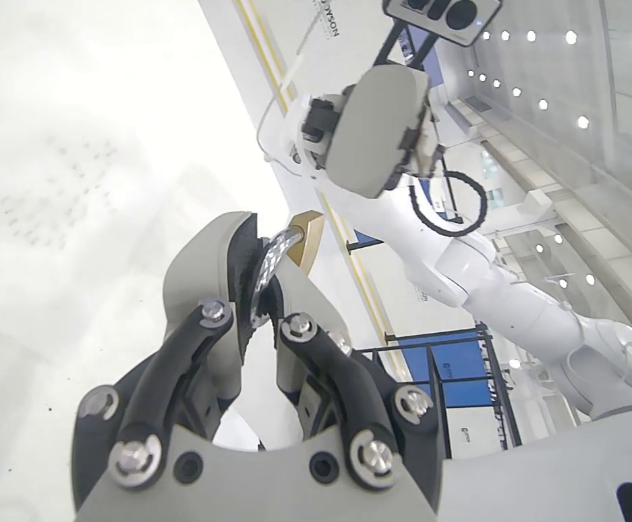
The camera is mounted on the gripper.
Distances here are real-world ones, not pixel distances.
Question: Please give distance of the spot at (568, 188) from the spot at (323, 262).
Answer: About 504.2 centimeters

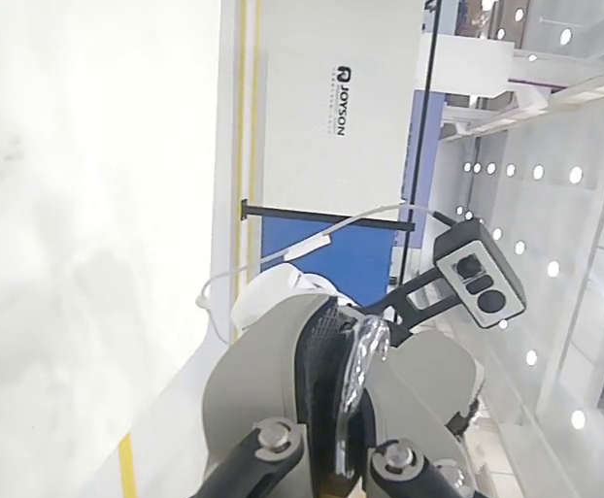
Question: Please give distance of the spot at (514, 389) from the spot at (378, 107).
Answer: About 817.6 centimeters

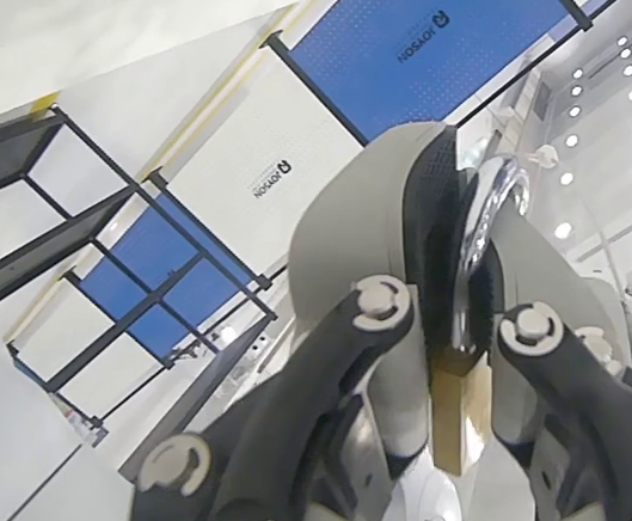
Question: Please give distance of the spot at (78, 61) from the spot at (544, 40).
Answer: About 311.9 centimeters

